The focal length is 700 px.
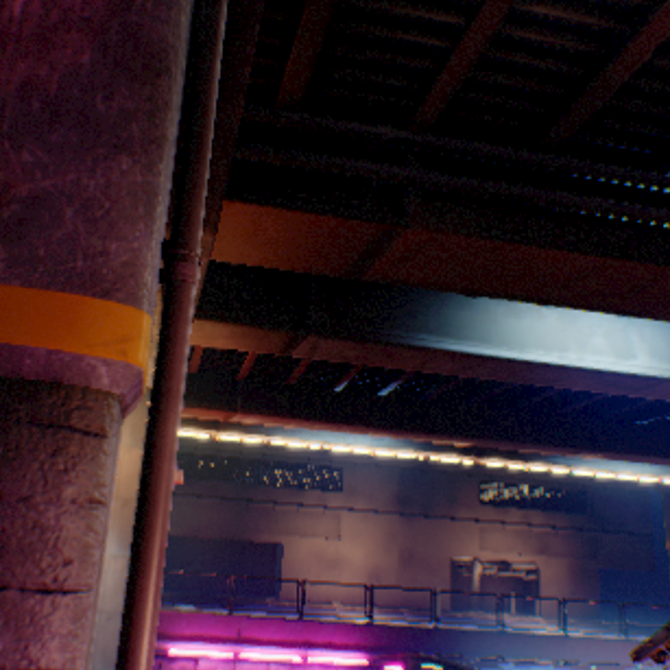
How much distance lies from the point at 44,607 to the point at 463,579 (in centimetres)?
4987

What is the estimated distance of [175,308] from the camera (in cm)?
429

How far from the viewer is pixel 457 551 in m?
47.8

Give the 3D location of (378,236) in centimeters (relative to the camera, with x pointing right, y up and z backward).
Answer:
(54, 132, -946)

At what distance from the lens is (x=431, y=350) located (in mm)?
14979

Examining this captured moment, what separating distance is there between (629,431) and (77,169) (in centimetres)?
2830

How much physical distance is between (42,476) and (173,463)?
83 cm

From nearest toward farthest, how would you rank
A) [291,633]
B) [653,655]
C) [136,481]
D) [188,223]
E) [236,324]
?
[188,223]
[653,655]
[236,324]
[136,481]
[291,633]

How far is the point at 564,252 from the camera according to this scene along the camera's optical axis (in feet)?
31.9

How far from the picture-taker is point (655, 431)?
2895 centimetres

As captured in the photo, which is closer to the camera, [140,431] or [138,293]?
[138,293]

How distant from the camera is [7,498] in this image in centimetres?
338

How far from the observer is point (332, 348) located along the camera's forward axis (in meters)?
15.2

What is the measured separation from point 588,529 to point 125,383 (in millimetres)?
52146

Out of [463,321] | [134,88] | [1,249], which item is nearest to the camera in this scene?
[1,249]

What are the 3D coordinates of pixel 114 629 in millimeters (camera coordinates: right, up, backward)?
(-6077, -8033, -18658)

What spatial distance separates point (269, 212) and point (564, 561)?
47078mm

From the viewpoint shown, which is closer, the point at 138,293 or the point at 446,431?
the point at 138,293

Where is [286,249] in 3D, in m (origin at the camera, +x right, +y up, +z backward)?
(-0.74, 1.23, -10.03)

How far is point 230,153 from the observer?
6520mm

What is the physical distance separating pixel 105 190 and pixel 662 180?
333 inches

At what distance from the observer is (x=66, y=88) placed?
155 inches

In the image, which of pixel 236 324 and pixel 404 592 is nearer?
pixel 236 324
